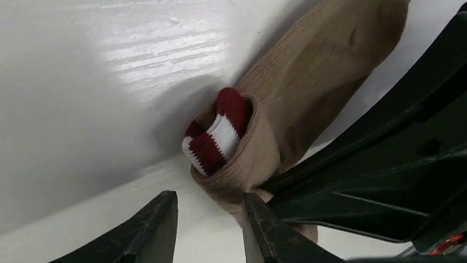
If y grows downward from the top of the photo, does the red-and-white striped cuff have a smaller y than the tan sock at pixel (303, 81)? -> No
If the tan sock at pixel (303, 81) slid into the red-and-white striped cuff, which way would the red-and-white striped cuff get knocked from the camera's view, right or left? -> Left
If the gripper ignored the item closer to the image's top edge, which of the tan sock at pixel (303, 81) or the red-and-white striped cuff would it pick? -> The red-and-white striped cuff
Which has fewer pixel columns between it and the image's right edge: the red-and-white striped cuff or the tan sock at pixel (303, 81)? -> The tan sock
